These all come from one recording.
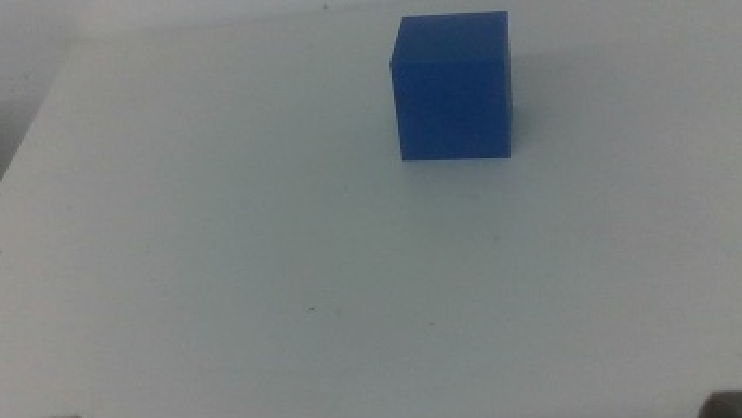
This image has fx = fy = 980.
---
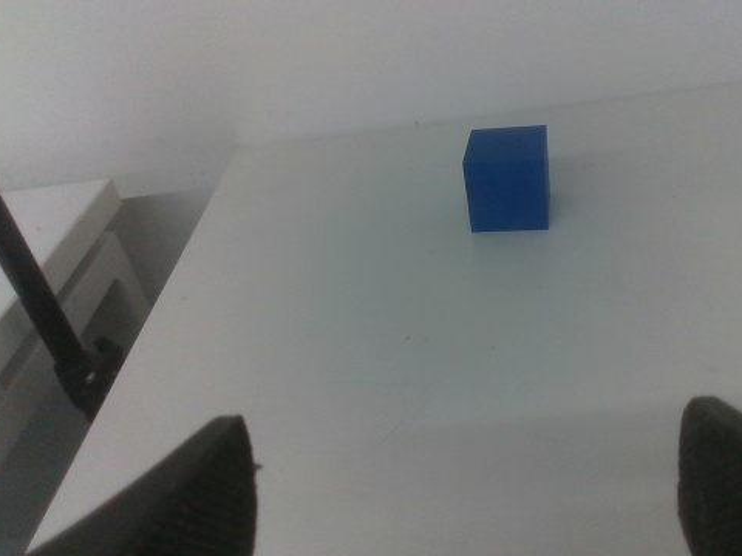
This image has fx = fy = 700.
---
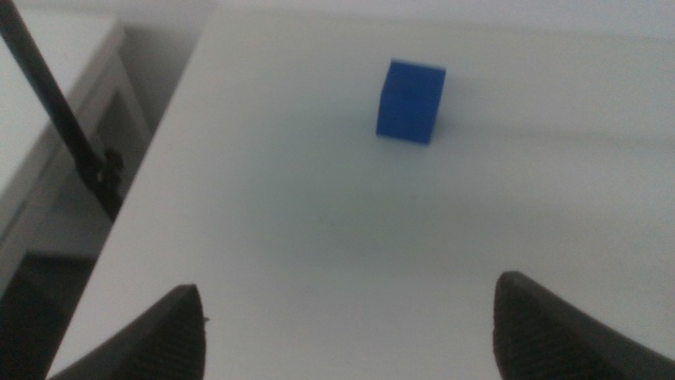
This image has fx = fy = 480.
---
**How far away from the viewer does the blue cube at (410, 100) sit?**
375 millimetres

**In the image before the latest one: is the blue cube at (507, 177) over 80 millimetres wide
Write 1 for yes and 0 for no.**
0

